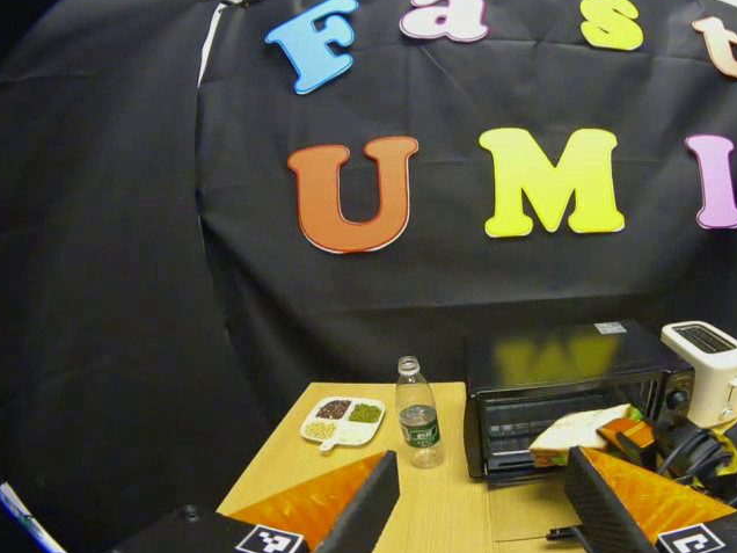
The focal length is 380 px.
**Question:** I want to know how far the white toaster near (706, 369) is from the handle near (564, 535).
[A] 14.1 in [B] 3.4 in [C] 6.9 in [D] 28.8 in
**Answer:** [A]

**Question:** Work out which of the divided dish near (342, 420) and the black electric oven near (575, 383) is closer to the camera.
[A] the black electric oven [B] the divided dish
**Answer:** [A]

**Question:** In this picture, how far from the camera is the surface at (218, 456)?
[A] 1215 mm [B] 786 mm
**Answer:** [B]

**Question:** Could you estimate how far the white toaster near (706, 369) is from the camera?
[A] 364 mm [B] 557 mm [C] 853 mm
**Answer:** [A]

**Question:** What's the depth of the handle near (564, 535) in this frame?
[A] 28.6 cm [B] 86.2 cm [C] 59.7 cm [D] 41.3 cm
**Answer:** [A]

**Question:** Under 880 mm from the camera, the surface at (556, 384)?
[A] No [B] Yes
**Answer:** [B]

